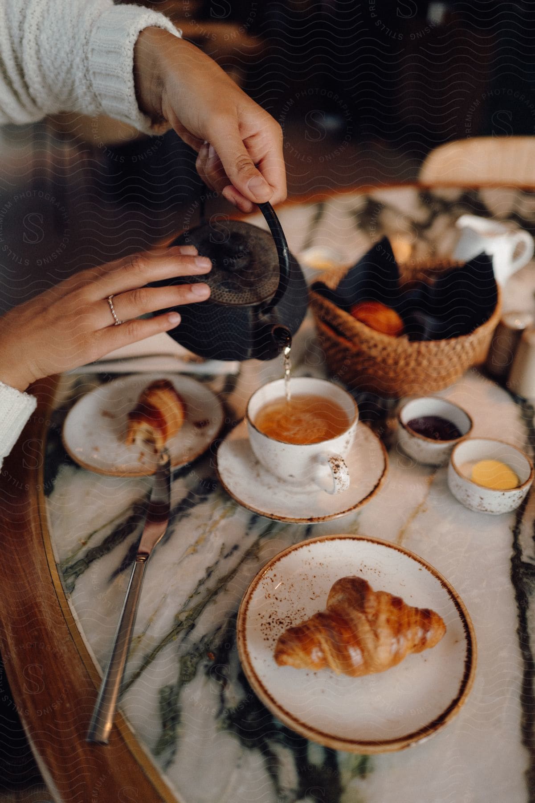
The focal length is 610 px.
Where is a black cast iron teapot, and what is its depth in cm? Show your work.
Pixel: (242, 291)
Opposite edges: (234, 359), (258, 204)
Size in pixels = √((258 − 234)² + (359 − 204)²) = 157 px
Real size ≈ 14.3 cm
Depth = focal length × real size / size in pixels = 610 × 14.3 / 157 = 55.6 cm
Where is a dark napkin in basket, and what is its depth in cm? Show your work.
Pixel: (419, 298)
Opposite edges: (315, 282), (495, 304)
Size in pixels = √((495 − 315)² + (304 − 282)²) = 181 px
Real size ≈ 21.0 cm
Depth = focal length × real size / size in pixels = 610 × 21.0 / 181 = 70.8 cm
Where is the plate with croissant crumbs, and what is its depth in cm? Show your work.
Pixel: (356, 643)
Opposite edges: (245, 595), (468, 691)
Size in pixels = √((468 − 245)² + (691 − 595)²) = 243 px
Real size ≈ 18.2 cm
Depth = focal length × real size / size in pixels = 610 × 18.2 / 243 = 45.7 cm
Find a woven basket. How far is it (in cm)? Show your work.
Pixel: (394, 353)
Opposite edges: (319, 337), (483, 361)
Size in pixels = √((483 − 319)² + (361 − 337)²) = 166 px
Real size ≈ 17.9 cm
Depth = focal length × real size / size in pixels = 610 × 17.9 / 166 = 65.8 cm
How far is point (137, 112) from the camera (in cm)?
70.0
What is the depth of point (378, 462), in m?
0.616
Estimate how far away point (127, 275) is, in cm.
57.7
